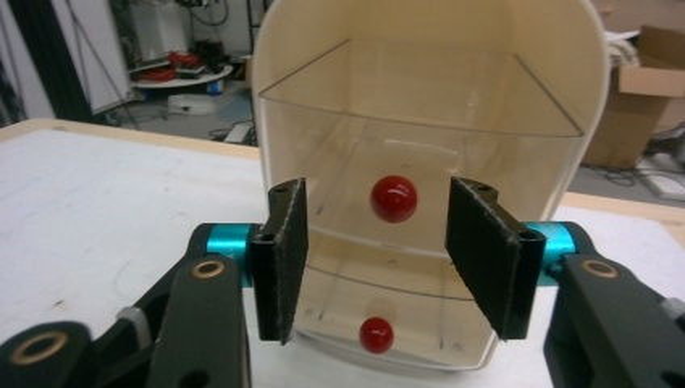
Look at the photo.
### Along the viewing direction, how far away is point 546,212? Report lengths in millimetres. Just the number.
122

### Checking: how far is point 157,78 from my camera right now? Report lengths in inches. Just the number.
90.6

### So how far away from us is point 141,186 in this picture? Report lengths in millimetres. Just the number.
378

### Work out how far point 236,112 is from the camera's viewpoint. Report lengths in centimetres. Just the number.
226.5

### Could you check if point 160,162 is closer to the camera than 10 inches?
No

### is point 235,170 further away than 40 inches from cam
No

